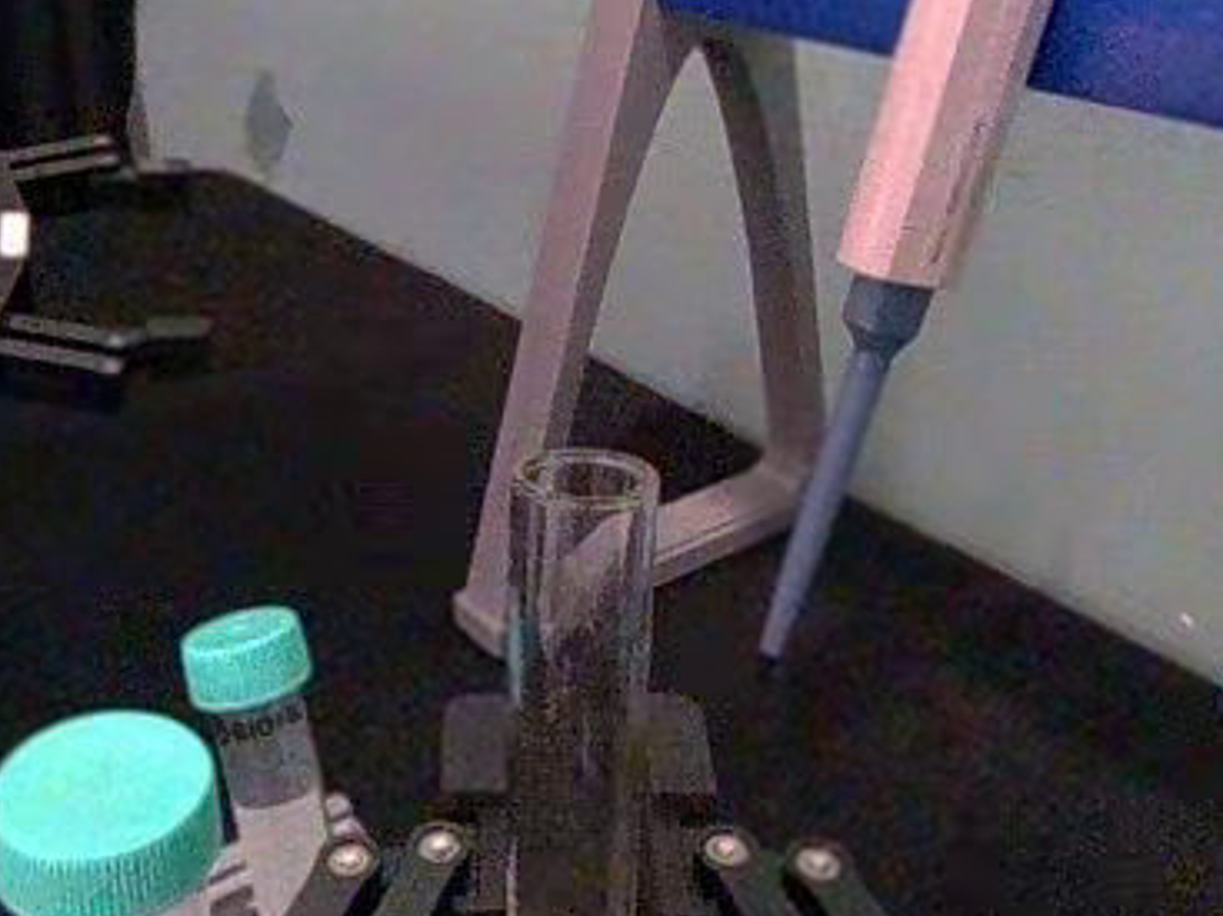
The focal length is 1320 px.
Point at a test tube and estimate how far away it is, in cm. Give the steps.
Location: (574, 901)
Endpoints: (515, 724), (642, 727)
Size in the image = √((642 − 515)² + (727 − 724)²) = 127 px
Actual size ≈ 1.4 cm
Distance from the camera = focal length × actual size ÷ size in the image = 1320 × 1.4 ÷ 127 = 14.6 cm
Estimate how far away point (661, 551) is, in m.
0.463
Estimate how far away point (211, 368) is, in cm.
63.2
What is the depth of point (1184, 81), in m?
0.258
